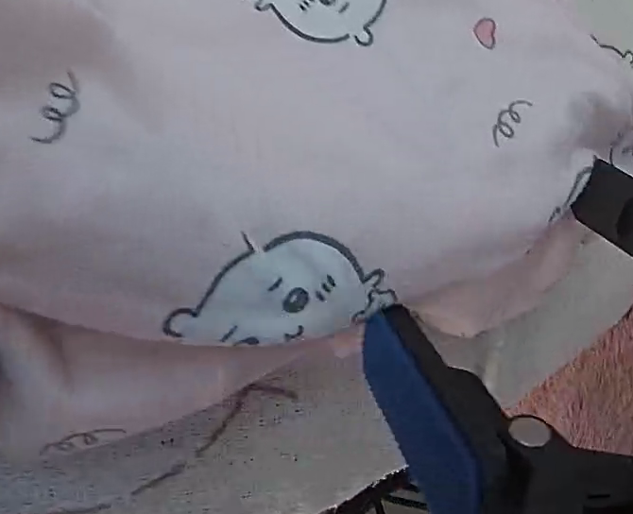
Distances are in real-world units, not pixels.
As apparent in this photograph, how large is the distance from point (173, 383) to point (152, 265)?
31 millimetres

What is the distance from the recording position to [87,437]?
11.1 centimetres

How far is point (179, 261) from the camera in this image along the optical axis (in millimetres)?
103

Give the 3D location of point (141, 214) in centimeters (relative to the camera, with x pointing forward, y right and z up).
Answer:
(9.8, -3.0, 0.7)

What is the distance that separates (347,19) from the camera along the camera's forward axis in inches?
5.30

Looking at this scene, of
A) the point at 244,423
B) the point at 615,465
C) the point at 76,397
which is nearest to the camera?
the point at 615,465

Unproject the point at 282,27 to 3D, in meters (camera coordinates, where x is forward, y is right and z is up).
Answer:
(0.128, -0.006, 0.053)

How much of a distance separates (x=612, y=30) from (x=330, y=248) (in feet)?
0.933

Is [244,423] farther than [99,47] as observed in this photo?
Yes

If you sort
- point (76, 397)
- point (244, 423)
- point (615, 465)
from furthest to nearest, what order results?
1. point (244, 423)
2. point (76, 397)
3. point (615, 465)

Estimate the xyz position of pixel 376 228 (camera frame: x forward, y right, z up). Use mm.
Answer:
(119, 12, 6)

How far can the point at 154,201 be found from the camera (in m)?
0.099

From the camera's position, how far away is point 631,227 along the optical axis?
0.142m

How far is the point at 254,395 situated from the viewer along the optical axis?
15.2 cm

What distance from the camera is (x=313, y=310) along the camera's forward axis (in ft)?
0.383

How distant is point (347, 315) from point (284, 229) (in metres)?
0.024

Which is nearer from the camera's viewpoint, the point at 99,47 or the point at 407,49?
the point at 99,47

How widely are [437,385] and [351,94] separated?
0.067 metres

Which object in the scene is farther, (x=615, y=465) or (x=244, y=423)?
(x=244, y=423)

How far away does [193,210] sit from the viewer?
0.103m

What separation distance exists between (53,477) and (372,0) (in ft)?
0.461

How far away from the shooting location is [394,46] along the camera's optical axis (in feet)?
0.451

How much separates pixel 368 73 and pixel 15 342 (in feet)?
0.319
